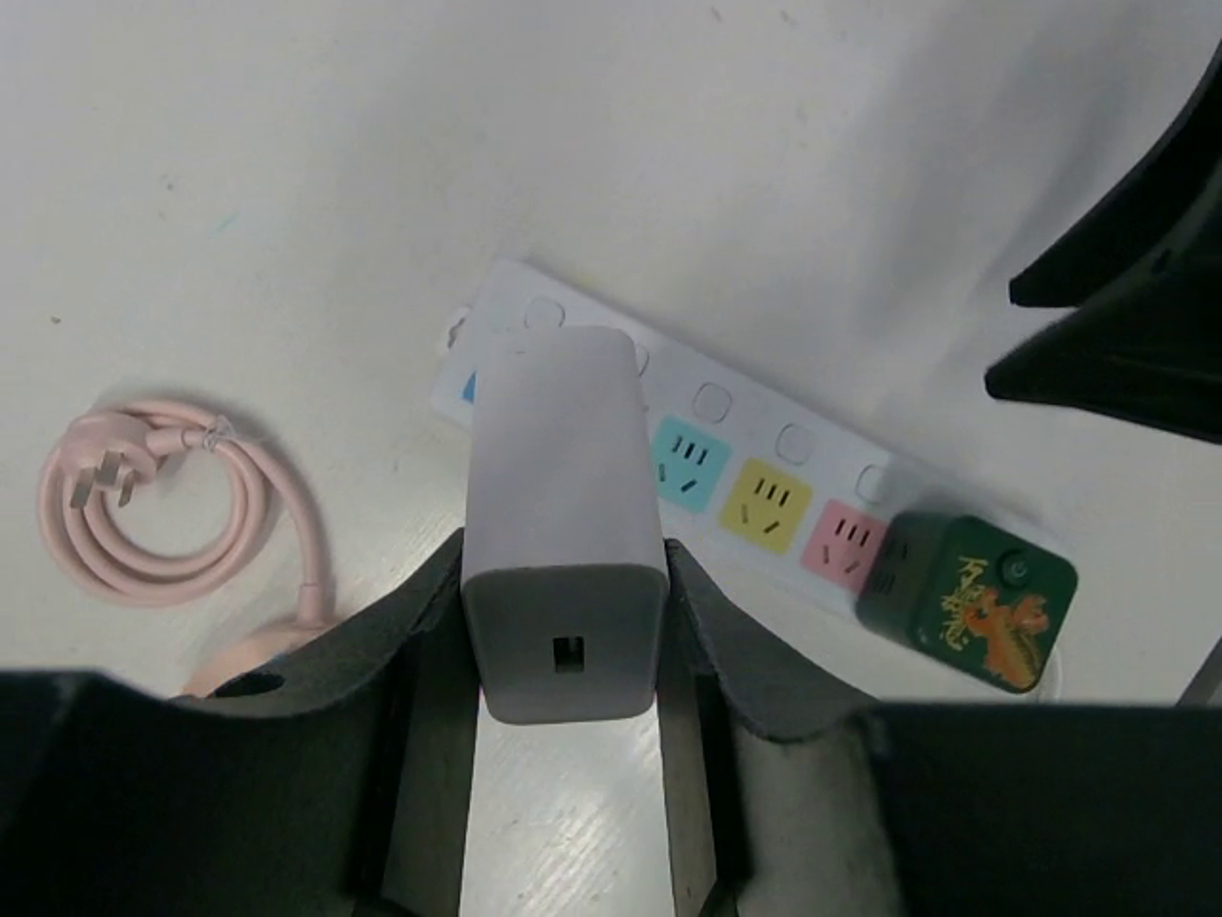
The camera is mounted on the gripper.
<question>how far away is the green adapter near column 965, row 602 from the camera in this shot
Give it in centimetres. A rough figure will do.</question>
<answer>28 centimetres.</answer>
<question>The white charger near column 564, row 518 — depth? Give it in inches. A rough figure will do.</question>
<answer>5 inches.</answer>
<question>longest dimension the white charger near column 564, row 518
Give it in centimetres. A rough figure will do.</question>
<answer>7 centimetres.</answer>
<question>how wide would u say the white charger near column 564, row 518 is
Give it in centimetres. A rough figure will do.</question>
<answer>3 centimetres.</answer>
